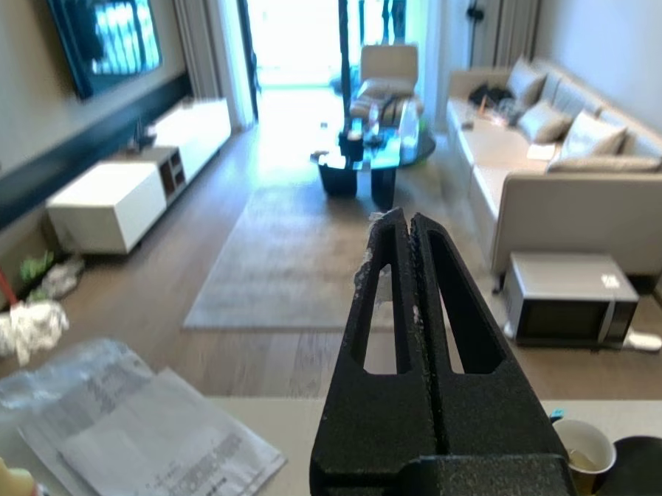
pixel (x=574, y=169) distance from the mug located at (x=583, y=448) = 1.72 m
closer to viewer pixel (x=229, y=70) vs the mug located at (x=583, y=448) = The mug located at (x=583, y=448)
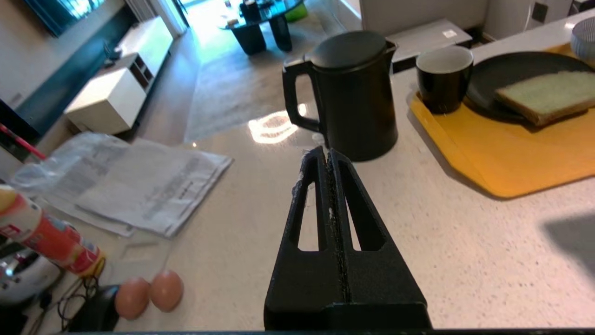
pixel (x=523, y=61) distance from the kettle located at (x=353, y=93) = 0.38 m
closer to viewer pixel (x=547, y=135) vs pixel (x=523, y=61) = Pixel (x=547, y=135)
